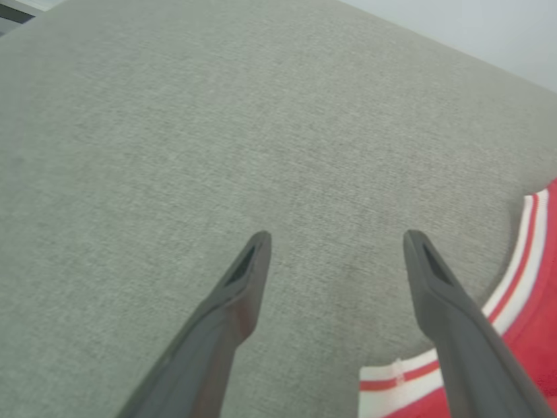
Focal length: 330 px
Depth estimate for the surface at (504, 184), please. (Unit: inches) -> 7.9 inches
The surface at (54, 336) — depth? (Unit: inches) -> 6.0 inches
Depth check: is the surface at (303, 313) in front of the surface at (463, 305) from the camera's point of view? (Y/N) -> N
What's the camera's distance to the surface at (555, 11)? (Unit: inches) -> 15.0 inches
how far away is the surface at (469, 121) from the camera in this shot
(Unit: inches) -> 9.4 inches
